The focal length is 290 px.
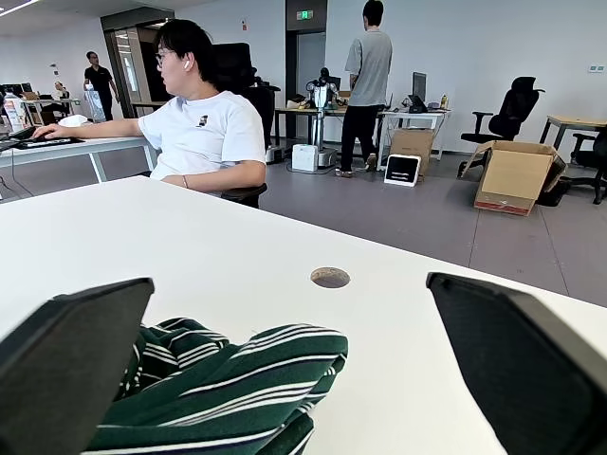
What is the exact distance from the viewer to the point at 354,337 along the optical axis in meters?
0.275

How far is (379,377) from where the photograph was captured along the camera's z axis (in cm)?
23.4

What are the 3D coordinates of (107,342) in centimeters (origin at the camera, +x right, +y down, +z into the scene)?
(-4.7, 2.3, 7.0)

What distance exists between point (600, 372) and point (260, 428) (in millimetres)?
168

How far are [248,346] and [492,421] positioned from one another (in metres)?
0.174

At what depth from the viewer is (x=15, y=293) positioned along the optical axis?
1.114 ft

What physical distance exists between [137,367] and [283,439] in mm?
122

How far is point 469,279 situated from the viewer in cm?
8.1

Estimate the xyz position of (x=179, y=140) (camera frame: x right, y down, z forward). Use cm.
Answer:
(-44.7, -39.7, 106.4)

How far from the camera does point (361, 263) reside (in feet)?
1.287

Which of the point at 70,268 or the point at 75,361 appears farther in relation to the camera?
the point at 70,268

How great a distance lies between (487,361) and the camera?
69 millimetres

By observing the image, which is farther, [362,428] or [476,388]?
[362,428]

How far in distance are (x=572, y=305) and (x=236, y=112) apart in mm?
1033

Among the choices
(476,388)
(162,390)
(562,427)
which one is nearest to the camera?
(562,427)

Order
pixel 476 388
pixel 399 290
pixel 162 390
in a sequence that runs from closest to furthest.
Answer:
1. pixel 476 388
2. pixel 162 390
3. pixel 399 290

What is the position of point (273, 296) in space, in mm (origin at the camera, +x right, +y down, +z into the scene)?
(-32, 56, 333)

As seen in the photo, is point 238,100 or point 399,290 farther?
point 238,100

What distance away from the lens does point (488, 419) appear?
2.67 inches

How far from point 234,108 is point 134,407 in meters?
1.036

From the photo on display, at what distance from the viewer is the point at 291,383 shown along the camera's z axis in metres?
0.191

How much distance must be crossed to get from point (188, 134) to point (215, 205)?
612 millimetres

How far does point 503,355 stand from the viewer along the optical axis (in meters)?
0.063
